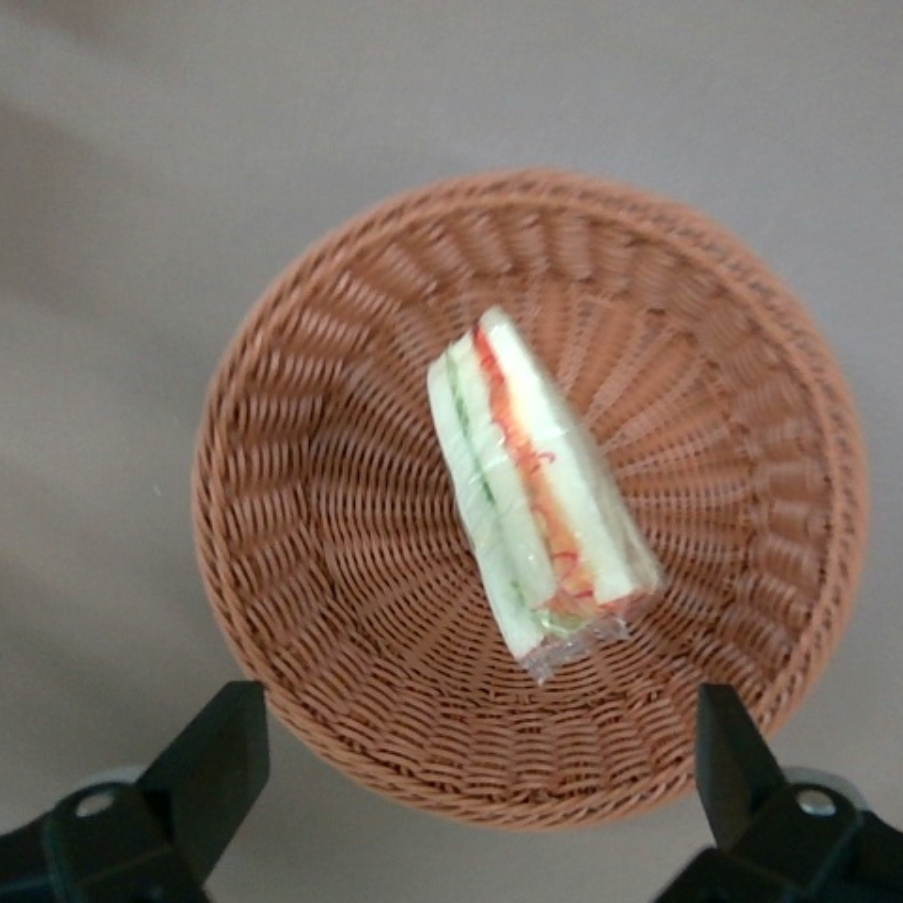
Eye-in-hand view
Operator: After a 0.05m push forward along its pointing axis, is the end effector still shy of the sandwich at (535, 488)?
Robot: yes
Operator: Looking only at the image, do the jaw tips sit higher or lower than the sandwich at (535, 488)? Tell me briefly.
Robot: In the image, the jaw tips appear lower than the sandwich at (535, 488).
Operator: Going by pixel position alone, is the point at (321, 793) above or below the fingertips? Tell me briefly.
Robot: In the picture, the point at (321, 793) is below the fingertips.
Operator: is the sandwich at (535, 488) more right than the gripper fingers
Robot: yes
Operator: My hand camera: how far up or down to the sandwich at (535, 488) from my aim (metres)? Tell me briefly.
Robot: About 0.025m up.
